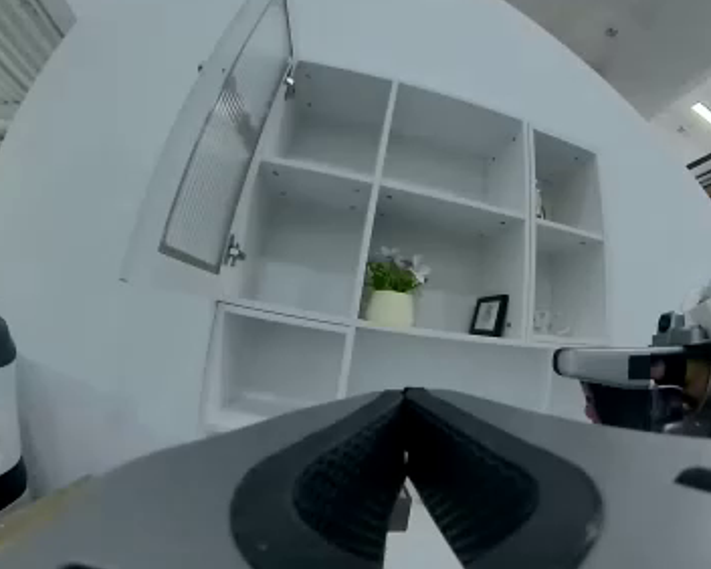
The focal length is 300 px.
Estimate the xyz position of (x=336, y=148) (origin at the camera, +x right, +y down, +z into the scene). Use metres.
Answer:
(-0.068, -0.422, 0.891)

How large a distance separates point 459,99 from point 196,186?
700mm

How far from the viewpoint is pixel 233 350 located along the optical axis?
0.72 meters

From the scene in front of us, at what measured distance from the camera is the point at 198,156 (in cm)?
39.8

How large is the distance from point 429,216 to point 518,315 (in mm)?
343

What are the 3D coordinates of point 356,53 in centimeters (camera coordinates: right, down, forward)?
(-1.9, -87.5, 96.0)

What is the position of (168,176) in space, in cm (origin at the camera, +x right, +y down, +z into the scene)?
(-24.0, -12.7, 34.5)

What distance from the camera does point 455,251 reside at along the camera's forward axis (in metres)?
0.88

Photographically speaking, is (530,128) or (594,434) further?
(530,128)

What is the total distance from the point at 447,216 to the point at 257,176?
1.593 feet

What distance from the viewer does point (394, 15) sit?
1005 mm

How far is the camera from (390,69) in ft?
3.17

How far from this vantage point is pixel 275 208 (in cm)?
85.4

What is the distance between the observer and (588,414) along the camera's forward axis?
23.0 cm

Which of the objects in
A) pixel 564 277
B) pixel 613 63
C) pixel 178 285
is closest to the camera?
pixel 178 285

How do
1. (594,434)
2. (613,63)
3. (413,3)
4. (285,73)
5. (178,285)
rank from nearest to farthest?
(594,434) → (178,285) → (285,73) → (413,3) → (613,63)

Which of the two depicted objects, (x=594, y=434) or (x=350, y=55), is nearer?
(x=594, y=434)

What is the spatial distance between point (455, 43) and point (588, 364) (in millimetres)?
1395

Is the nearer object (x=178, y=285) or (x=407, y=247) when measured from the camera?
(x=178, y=285)

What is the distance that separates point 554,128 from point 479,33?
587 millimetres

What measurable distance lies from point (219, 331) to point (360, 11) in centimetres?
134.5

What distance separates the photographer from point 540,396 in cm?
87.1

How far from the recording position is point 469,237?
0.87 metres
